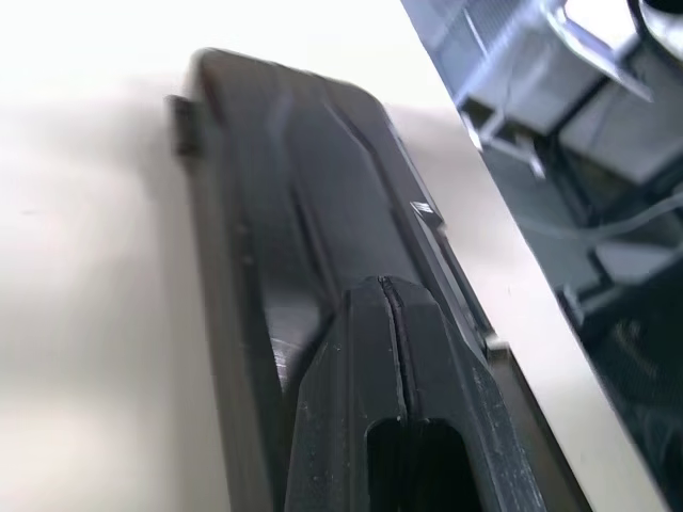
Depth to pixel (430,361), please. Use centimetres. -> 6.3 centimetres
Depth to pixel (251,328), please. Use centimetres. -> 9.0 centimetres
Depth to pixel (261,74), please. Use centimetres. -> 15.2 centimetres
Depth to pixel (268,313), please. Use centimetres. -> 9.2 centimetres
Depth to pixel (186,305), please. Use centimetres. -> 11.6 centimetres
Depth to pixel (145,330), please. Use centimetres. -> 10.7 centimetres
